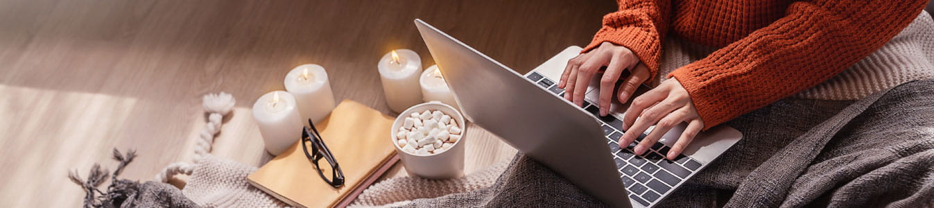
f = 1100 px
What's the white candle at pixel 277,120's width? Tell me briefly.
About 0.07 m.
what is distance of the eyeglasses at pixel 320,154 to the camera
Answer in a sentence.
Its depth is about 1.87 m.
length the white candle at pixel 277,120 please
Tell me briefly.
Estimated 0.10 m.
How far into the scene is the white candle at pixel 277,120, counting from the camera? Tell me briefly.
Somewhere near 1.87 m.
